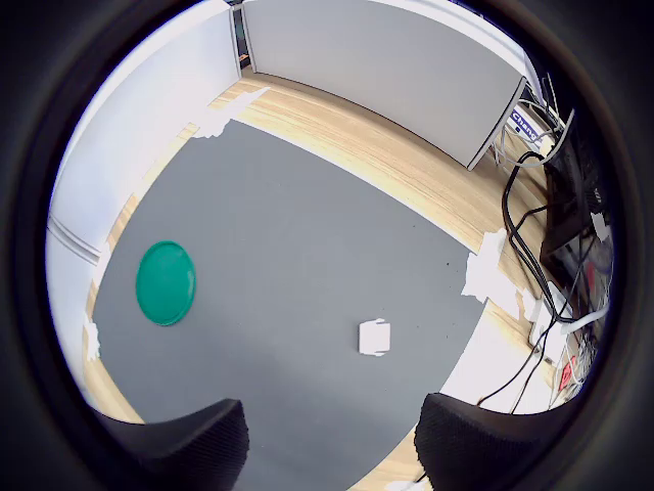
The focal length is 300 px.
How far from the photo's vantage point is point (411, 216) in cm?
26.7

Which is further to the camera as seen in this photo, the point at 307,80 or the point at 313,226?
the point at 307,80

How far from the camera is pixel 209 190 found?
27.5cm

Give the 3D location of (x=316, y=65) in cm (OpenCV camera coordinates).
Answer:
(-1.7, -23.0, 27.5)

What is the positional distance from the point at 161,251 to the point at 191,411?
172 millimetres

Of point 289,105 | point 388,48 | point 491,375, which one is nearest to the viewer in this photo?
point 388,48

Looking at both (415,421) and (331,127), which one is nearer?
(415,421)

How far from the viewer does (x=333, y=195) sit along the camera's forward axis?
272 mm

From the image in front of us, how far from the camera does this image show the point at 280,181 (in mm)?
277

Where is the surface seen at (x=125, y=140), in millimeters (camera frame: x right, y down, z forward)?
(-246, -136, 207)

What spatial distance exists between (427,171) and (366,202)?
82mm

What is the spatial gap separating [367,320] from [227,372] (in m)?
0.134

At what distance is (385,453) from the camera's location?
0.643 ft

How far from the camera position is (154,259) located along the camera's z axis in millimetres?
248

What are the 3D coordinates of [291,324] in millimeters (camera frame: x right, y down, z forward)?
(-32, 59, 236)

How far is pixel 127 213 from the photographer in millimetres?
270

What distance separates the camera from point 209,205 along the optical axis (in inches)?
10.63

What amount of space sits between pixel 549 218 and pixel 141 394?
0.563 metres

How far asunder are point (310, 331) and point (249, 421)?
0.110 m

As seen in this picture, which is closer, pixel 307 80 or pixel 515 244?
pixel 515 244

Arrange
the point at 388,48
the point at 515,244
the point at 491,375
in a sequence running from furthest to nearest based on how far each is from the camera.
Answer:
the point at 515,244 > the point at 491,375 > the point at 388,48

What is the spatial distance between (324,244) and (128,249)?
0.239 metres

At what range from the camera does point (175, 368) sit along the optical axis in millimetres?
218
